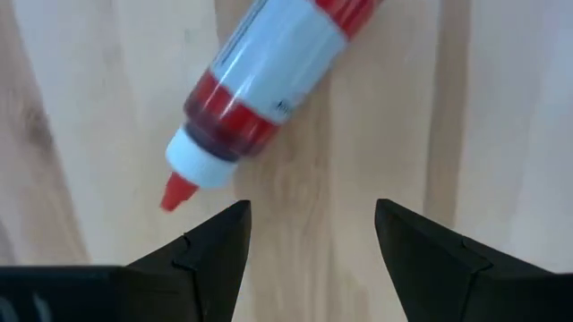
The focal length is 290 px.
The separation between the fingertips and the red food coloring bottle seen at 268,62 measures 0.057 metres.
